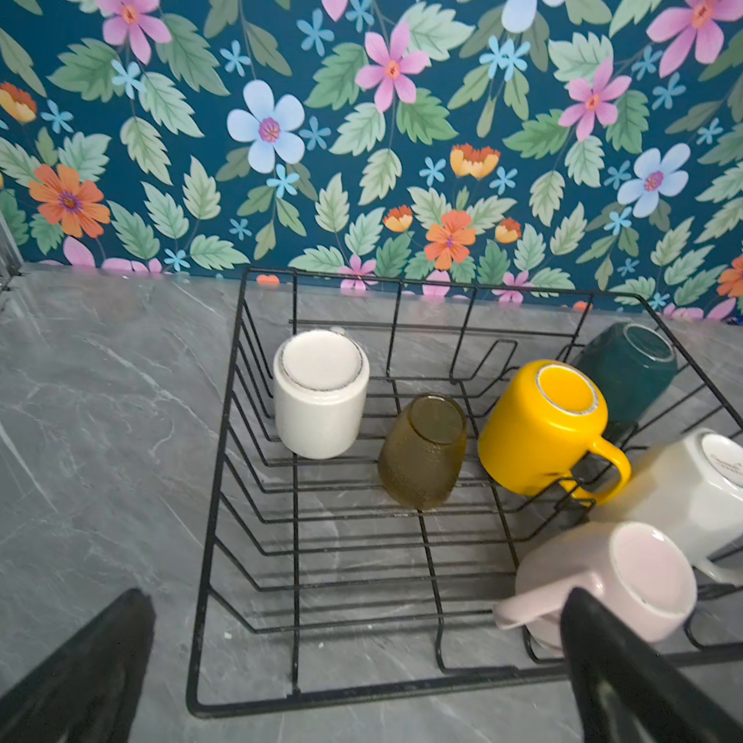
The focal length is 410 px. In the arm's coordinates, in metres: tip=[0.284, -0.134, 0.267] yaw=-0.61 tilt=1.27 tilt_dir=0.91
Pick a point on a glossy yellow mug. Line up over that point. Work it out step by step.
Glossy yellow mug: at (542, 425)
Going straight down, the gripper lands: below the picture
Gap right in the picture ≈ 0.165 m
Gap up in the picture ≈ 0.178 m
Picture right, in the arm's axes = (cos(yaw), sin(yaw)) = (cos(-0.61), sin(-0.61)) = (0.820, -0.573)
Picture up, in the arm's axes = (-sin(yaw), cos(yaw)) = (0.573, 0.820)
Move = gap right · picture right + gap up · picture up = 0.165 · (0.820, -0.573) + 0.178 · (0.573, 0.820) = (0.237, 0.051) m
Goal = tip + move = (0.284, -0.134) + (0.237, 0.051) = (0.521, -0.083) m
Distance to move = √(0.237² + 0.051²) = 0.242 m
Lined up to begin with (within 0.02 m)? 0.242 ≥ 0.02, so no
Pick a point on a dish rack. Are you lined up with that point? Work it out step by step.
Dish rack: at (342, 533)
Going straight down, the gripper lands: below the picture
Gap right in the picture ≈ 0.020 m
Gap up in the picture ≈ 0.137 m
Picture right, in the arm's axes = (cos(yaw), sin(yaw)) = (cos(-0.61), sin(-0.61)) = (0.820, -0.573)
Picture up, in the arm's axes = (-sin(yaw), cos(yaw)) = (0.573, 0.820)
Move = gap right · picture right + gap up · picture up = 0.020 · (0.820, -0.573) + 0.137 · (0.573, 0.820) = (0.095, 0.101) m
Goal = tip + move = (0.284, -0.134) + (0.095, 0.101) = (0.379, -0.033) m
Distance to move = √(0.095² + 0.101²) = 0.139 m
Lined up (within 0.02 m)? 0.139 ≥ 0.02, so no
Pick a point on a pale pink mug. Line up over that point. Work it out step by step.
Pale pink mug: at (618, 579)
Going straight down, the gripper lands: below the picture
Gap right in the picture ≈ 0.171 m
Gap up in the picture ≈ 0.062 m
Picture right, in the arm's axes = (cos(yaw), sin(yaw)) = (cos(-0.61), sin(-0.61)) = (0.820, -0.573)
Picture up, in the arm's axes = (-sin(yaw), cos(yaw)) = (0.573, 0.820)
Move = gap right · picture right + gap up · picture up = 0.171 · (0.820, -0.573) + 0.062 · (0.573, 0.820) = (0.176, -0.047) m
Goal = tip + move = (0.284, -0.134) + (0.176, -0.047) = (0.460, -0.181) m
Distance to move = √(0.176² + (-0.047)²) = 0.182 m
Lined up to begin with (within 0.02 m)? 0.182 ≥ 0.02, so no
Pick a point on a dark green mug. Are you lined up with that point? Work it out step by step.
Dark green mug: at (623, 367)
Going straight down, the gripper lands: below the picture
Gap right in the picture ≈ 0.256 m
Gap up in the picture ≈ 0.239 m
Picture right, in the arm's axes = (cos(yaw), sin(yaw)) = (cos(-0.61), sin(-0.61)) = (0.820, -0.573)
Picture up, in the arm's axes = (-sin(yaw), cos(yaw)) = (0.573, 0.820)
Move = gap right · picture right + gap up · picture up = 0.256 · (0.820, -0.573) + 0.239 · (0.573, 0.820) = (0.347, 0.049) m
Goal = tip + move = (0.284, -0.134) + (0.347, 0.049) = (0.631, -0.085) m
Distance to move = √(0.347² + 0.049²) = 0.350 m
Lined up (within 0.02 m)? 0.350 ≥ 0.02, so no
